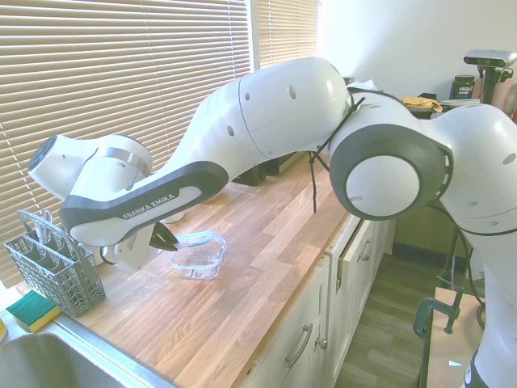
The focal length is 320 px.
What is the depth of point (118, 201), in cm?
41.0
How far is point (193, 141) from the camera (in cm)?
38.5
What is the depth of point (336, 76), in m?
0.351
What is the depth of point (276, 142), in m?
0.379
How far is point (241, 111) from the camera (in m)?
0.369
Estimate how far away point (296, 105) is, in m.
0.350
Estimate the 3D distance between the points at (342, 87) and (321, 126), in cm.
4.8
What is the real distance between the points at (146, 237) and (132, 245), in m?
0.042
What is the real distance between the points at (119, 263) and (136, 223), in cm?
20.2
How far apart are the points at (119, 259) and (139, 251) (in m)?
0.047
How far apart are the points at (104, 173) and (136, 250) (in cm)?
21.7
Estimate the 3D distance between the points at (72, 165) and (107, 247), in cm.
16.6
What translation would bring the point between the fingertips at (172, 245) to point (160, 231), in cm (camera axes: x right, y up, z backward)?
-1.4, 3.8, 4.8
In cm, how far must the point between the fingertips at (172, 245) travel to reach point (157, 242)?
6.3
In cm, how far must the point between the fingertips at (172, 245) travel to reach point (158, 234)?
6.5
